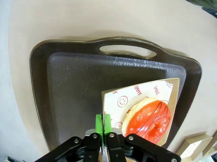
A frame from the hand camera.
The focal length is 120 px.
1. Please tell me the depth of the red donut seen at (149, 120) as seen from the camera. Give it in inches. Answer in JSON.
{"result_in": 6.3}
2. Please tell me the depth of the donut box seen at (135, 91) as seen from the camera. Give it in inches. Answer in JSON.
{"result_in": 6.3}
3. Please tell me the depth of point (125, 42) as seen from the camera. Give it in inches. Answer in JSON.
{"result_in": 6.0}
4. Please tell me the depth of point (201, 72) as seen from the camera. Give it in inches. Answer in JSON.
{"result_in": 6.9}
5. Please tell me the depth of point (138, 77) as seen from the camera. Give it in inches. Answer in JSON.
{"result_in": 8.2}
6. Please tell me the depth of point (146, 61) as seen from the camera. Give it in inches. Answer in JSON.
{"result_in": 7.8}
